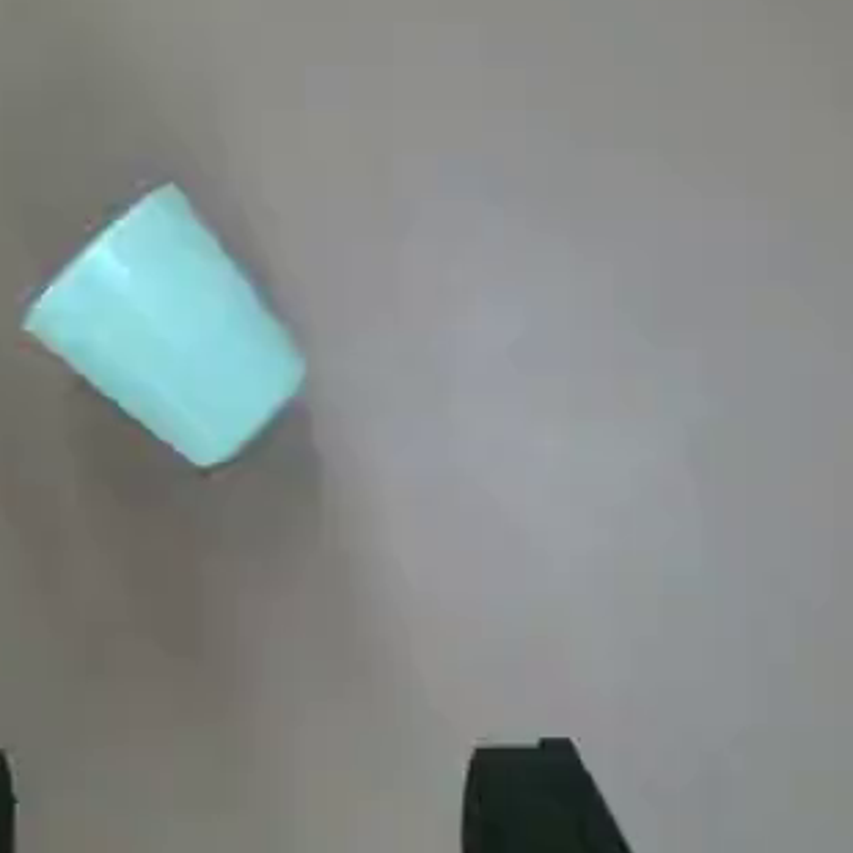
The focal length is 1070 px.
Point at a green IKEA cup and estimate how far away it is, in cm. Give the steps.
Position in the image: (149, 315)
Opposite edges: (88, 244), (265, 421)
Size in pixels = √((265 - 88)² + (421 - 244)²) = 250 px
True size ≈ 8.5 cm
Distance from the camera = focal length · true size / size in pixels = 1070 · 8.5 / 250 = 36.4 cm
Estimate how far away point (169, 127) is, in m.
0.418
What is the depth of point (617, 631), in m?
0.416
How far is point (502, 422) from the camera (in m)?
0.415
